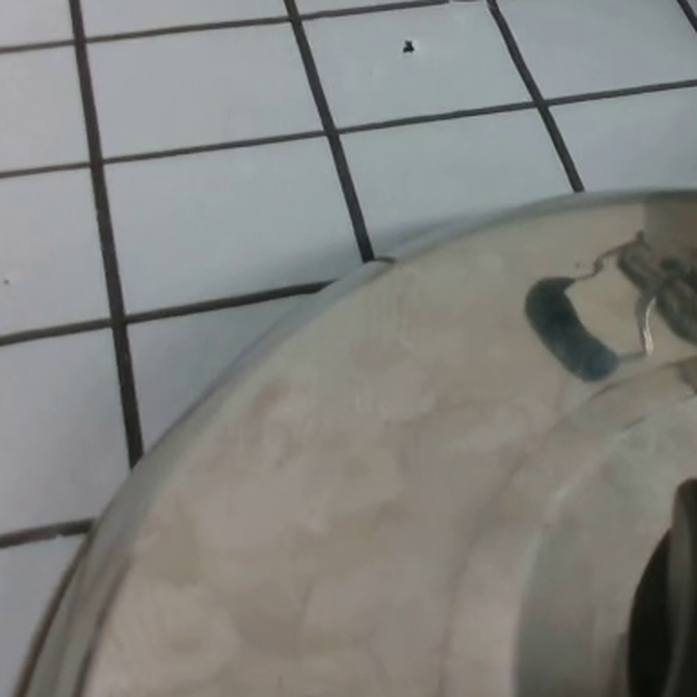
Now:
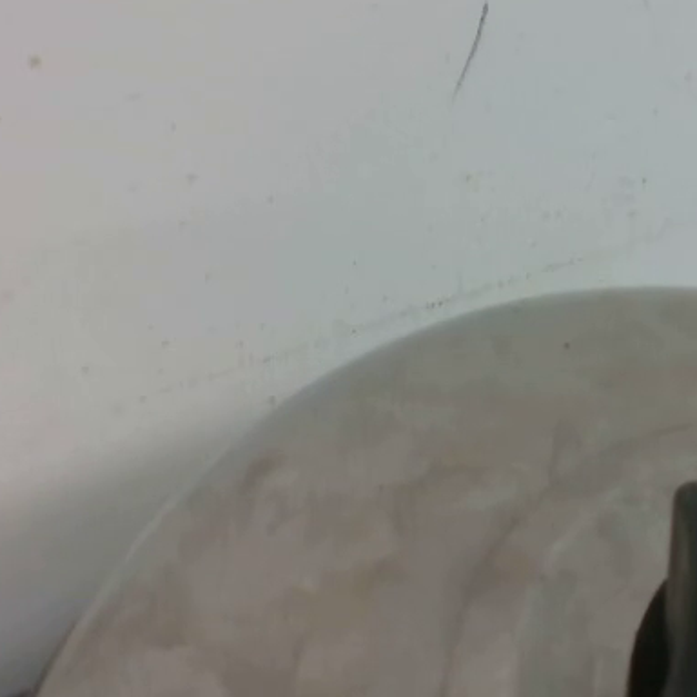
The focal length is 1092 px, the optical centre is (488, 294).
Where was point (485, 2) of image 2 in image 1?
out of view
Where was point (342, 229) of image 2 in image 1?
out of view
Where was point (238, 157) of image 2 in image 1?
out of view
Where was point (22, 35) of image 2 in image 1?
out of view
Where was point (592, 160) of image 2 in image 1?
out of view
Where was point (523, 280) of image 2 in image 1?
out of view
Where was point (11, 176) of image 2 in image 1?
out of view
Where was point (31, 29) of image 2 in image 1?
out of view
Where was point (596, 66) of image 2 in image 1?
out of view
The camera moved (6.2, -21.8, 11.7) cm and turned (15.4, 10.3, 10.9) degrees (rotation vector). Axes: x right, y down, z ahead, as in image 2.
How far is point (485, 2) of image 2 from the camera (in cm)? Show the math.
In image 1: out of view, so can't triangulate
Estimated depth ≈ 29.6 cm
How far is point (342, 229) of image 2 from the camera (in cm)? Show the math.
In image 1: out of view, so can't triangulate
Estimated depth ≈ 30.8 cm
